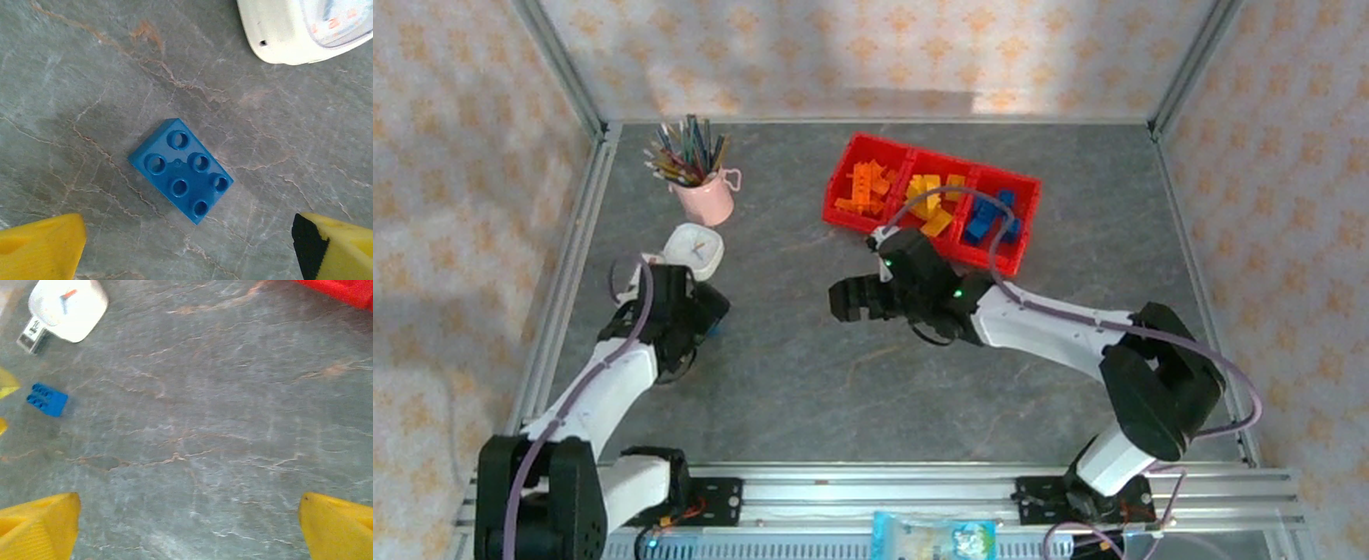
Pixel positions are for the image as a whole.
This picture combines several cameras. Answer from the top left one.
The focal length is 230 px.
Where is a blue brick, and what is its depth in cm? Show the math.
Pixel: (180, 170)
Edge pixels: (161, 193), (204, 147)
Size in the image = √((204 − 161)² + (193 − 147)²) = 63 px
Physical size ≈ 3.1 cm
Depth = focal length × physical size ÷ size in the image = 230 × 3.1 ÷ 63 = 11.3 cm
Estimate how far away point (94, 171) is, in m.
0.118
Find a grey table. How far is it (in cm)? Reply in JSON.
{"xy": [87, 87], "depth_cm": 11.4}
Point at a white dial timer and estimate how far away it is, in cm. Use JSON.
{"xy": [303, 29], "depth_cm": 11.1}
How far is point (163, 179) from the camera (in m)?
0.110
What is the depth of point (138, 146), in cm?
12.5
